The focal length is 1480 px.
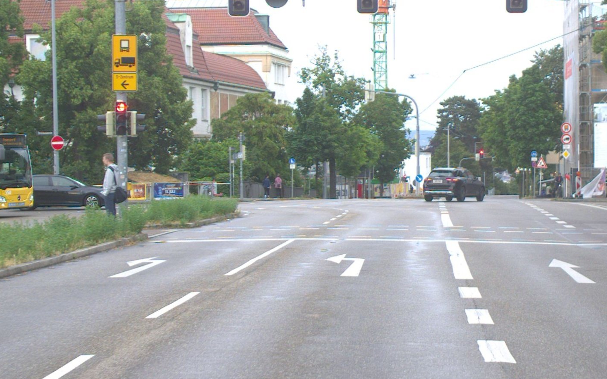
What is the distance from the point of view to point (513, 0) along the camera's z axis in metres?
34.6

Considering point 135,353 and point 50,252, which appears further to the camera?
point 50,252

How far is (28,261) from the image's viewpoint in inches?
899

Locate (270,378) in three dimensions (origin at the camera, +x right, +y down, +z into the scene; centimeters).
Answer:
(-24, 135, 1063)

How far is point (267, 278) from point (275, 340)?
6.50 m

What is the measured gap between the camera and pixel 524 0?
34856mm

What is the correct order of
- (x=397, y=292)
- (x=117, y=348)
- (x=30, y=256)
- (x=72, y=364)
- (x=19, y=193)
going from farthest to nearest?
(x=19, y=193), (x=30, y=256), (x=397, y=292), (x=117, y=348), (x=72, y=364)

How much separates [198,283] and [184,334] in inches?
224

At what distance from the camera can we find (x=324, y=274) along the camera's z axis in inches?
814

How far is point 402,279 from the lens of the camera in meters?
20.1

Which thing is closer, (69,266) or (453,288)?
(453,288)

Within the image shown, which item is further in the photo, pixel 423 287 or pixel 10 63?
pixel 10 63

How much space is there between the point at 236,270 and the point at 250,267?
1.80 ft

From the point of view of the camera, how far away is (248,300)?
55.0 feet

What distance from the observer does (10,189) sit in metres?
51.4

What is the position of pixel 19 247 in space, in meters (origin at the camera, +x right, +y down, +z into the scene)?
(-4.51, 0.91, 23.45)

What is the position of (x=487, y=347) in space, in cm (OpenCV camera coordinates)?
(157, 134, 1260)

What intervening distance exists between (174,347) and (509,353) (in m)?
2.78

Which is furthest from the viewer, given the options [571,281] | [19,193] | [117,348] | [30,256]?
[19,193]

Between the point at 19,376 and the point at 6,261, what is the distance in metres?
11.3

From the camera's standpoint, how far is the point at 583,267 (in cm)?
2287

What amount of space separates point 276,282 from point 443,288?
7.11ft

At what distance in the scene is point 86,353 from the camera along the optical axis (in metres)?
12.0
